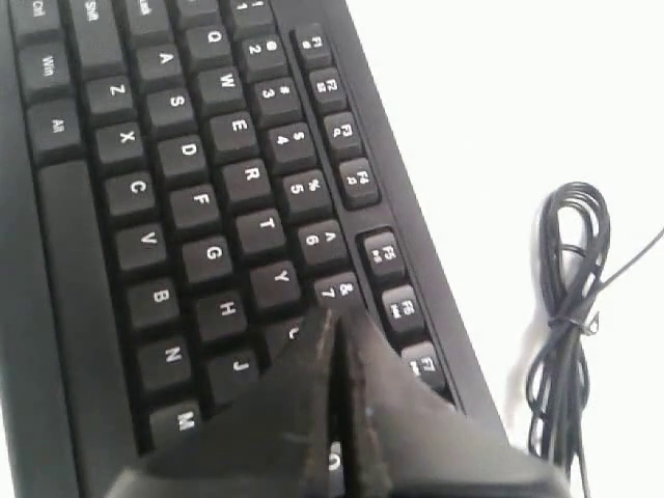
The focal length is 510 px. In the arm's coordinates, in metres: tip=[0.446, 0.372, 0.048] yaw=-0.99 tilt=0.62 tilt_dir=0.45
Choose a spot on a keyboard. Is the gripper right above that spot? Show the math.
Keyboard: pixel (205, 186)
Where the gripper would land: (320, 370)
Error right in the picture: about -0.040 m
Error up in the picture: about 0.060 m
Picture right, in the arm's axes = (cos(yaw), sin(yaw)) = (cos(-0.99), sin(-0.99)) = (0.549, -0.836)
Picture up, in the arm's axes = (-sin(yaw), cos(yaw)) = (0.836, 0.549)
Move = error right * picture right + error up * picture up = -0.040 * (0.549, -0.836) + 0.060 * (0.836, 0.549) = (0.028, 0.066) m
Goal = tip + move = (0.446, 0.372) + (0.028, 0.066) = (0.474, 0.438) m
Length of the move = sqrt(0.028^2 + 0.066^2) = 0.072 m
Lined up (within 0.02 m)? 0.072 >= 0.02, so no
